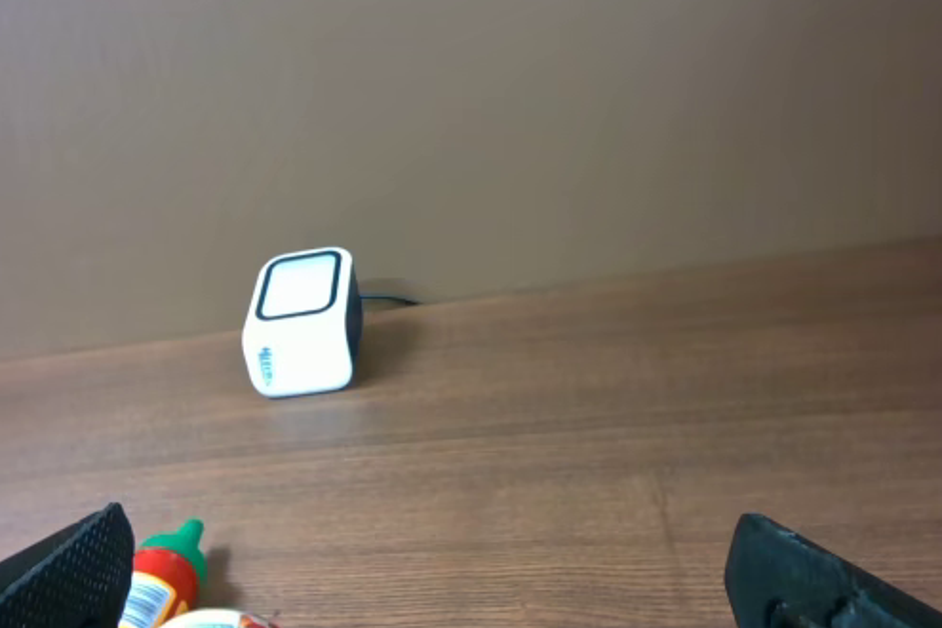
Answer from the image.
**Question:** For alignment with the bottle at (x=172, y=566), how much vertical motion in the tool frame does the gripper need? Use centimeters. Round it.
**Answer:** down by 17

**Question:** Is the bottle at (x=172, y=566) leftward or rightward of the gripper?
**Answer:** left

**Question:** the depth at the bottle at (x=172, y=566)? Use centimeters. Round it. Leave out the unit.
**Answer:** 31

